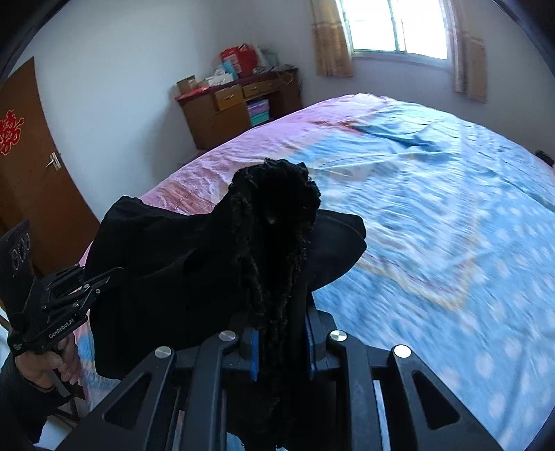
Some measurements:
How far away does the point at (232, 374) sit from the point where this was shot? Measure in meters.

0.063

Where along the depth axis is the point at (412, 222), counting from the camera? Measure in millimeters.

269

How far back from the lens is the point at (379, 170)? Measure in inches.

14.4

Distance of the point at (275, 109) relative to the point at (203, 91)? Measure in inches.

33.2

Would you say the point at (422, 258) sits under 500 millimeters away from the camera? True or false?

True

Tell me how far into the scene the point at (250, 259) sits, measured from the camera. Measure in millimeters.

95

